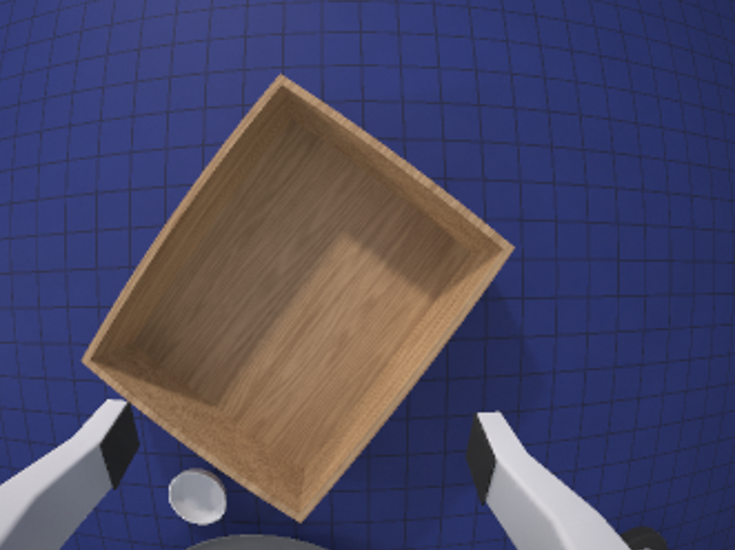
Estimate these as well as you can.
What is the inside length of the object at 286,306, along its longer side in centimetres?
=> 22.2 centimeters
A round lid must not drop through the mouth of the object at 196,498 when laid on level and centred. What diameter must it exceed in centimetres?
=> 4.8 centimeters
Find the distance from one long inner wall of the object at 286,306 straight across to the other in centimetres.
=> 17.6 centimeters
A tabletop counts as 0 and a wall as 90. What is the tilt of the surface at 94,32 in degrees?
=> 0 deg
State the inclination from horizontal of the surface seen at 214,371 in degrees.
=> 0 deg
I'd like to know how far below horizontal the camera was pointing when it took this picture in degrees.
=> 86 deg
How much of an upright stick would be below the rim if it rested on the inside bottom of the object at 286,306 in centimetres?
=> 7.5 centimeters
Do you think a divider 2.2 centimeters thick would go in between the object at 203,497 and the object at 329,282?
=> Yes
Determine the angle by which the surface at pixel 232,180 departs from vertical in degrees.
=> 2 deg
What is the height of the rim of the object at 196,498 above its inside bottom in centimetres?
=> 1.5 centimeters
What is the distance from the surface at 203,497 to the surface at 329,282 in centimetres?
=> 21.7 centimeters
